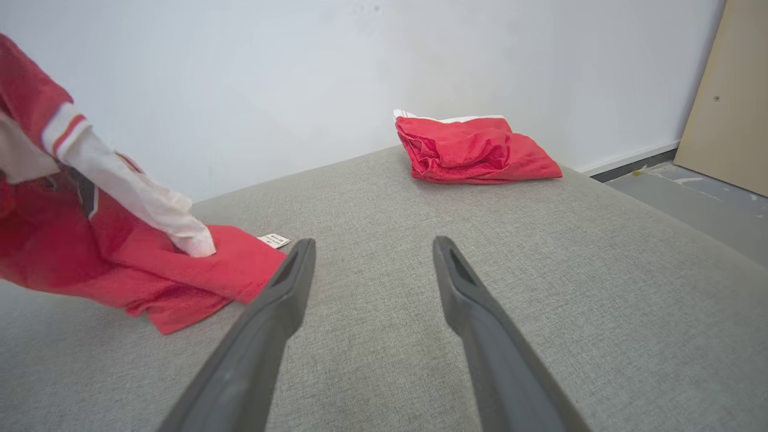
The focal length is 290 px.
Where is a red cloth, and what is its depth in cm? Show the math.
Location: (462, 152)
Edge pixels: (406, 149), (544, 151)
Apparent span = sqrt((544 - 406)**2 + (151 - 149)**2) = 138 px
Physical span ~ 15.5 cm
Depth = focal length * physical span / apparent span = 290 * 15.5 / 138 = 32.6 cm
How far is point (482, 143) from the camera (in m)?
0.309
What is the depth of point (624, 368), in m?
0.154
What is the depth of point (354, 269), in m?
0.240
